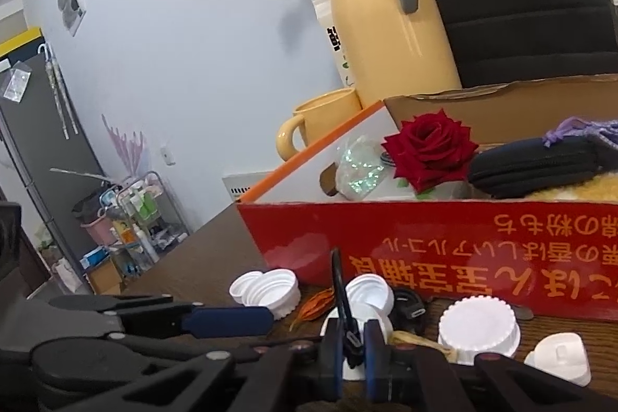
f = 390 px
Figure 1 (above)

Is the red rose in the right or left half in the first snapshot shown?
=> right
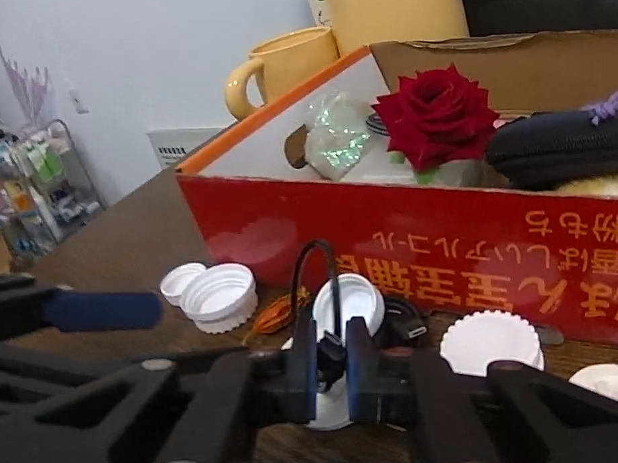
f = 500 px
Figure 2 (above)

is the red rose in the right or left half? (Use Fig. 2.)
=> right
